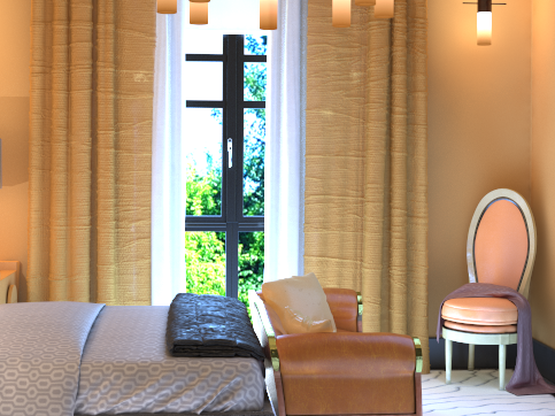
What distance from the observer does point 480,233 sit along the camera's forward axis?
6.35 meters

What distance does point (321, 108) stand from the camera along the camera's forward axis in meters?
6.22

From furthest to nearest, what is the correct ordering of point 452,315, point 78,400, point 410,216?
point 410,216, point 452,315, point 78,400

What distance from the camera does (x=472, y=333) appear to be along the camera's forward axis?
5.83 meters

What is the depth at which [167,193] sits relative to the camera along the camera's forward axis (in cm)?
619

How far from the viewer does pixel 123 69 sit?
611cm

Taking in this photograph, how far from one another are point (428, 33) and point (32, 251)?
9.14ft

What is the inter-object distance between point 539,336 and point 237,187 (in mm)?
2123

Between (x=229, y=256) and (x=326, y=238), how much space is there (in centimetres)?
72

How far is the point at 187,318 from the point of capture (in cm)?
451

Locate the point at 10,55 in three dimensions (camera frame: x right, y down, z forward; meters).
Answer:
(-1.63, -0.93, 6.21)

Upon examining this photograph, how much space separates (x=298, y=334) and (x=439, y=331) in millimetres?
2242

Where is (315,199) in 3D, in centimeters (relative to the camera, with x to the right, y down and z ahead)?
(23, -5, 626)

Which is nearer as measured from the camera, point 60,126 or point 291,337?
point 291,337

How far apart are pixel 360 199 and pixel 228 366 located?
252cm

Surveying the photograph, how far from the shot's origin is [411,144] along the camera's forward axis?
6.28 m

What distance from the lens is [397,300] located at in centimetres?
625

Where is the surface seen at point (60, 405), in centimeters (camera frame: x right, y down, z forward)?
(-81, 73, 382)

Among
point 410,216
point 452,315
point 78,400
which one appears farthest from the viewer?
point 410,216

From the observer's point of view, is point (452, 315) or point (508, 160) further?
point (508, 160)

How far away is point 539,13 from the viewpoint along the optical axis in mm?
6333

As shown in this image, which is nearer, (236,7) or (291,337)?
(291,337)

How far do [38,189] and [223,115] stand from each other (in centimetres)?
128
